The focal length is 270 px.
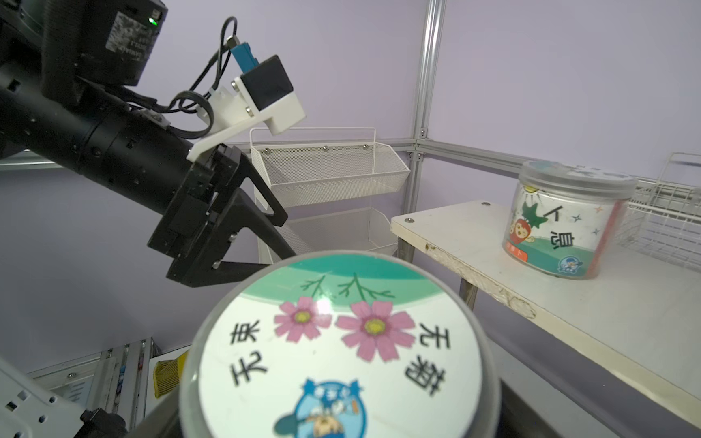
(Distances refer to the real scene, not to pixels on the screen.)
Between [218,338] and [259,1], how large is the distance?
2.034 ft

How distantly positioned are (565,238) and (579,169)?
6.9 centimetres

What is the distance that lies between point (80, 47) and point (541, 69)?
663 millimetres

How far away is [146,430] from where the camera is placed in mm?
63

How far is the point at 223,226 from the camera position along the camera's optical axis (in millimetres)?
165

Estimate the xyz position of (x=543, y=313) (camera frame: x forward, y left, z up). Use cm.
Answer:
(21.7, -14.7, -6.8)

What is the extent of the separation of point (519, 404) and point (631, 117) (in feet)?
1.859

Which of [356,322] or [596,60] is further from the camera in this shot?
[596,60]

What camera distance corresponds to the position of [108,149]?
0.164 m

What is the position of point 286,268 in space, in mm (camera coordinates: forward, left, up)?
(101, 24, -17)

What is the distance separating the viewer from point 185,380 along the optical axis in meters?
0.063

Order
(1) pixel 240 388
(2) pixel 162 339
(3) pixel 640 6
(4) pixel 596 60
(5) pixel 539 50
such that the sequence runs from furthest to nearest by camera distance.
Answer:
(2) pixel 162 339 > (5) pixel 539 50 > (4) pixel 596 60 > (3) pixel 640 6 > (1) pixel 240 388

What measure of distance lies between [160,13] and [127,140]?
7.5cm

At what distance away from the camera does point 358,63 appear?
0.651 metres

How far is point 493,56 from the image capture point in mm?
601

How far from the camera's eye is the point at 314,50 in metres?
0.590

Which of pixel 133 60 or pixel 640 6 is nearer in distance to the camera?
pixel 133 60

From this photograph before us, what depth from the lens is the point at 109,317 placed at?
0.556m

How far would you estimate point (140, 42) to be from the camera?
0.509 feet

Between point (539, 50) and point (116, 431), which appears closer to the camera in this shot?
point (116, 431)

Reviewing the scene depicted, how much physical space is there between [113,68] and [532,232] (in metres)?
0.343

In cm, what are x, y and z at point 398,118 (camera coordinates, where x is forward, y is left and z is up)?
(75.9, -13.0, 26.0)

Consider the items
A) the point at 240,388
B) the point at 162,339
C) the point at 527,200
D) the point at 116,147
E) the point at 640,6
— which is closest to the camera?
the point at 240,388
